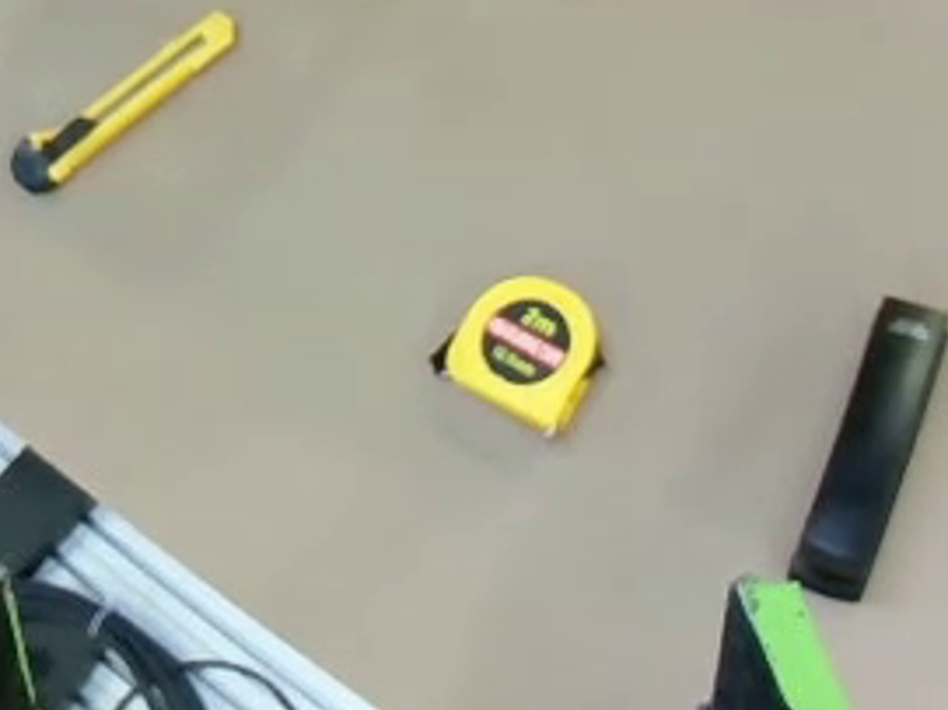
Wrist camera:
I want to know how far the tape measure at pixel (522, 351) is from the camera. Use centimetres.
roughly 53.4 cm
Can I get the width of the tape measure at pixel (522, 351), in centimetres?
roughly 6.0 cm
